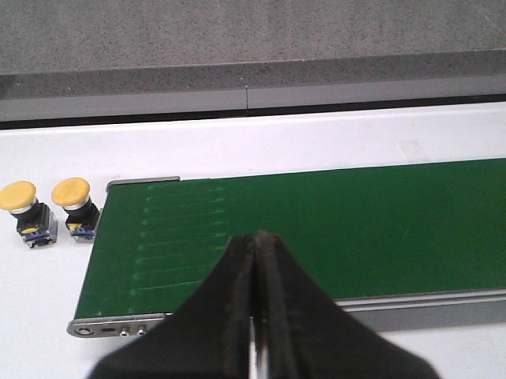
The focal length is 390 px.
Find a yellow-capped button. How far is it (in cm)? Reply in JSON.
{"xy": [71, 193], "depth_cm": 40.8}
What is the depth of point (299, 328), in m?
0.068
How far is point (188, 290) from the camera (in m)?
0.331
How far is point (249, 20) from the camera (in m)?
0.623
